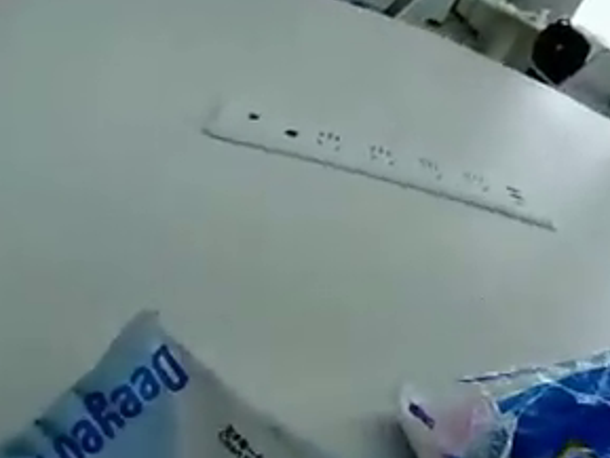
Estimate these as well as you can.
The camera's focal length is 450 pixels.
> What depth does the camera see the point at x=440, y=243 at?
27 cm
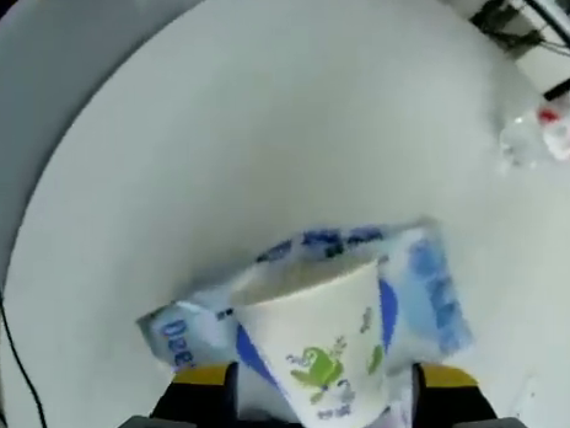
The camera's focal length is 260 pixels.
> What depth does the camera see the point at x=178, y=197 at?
17 cm
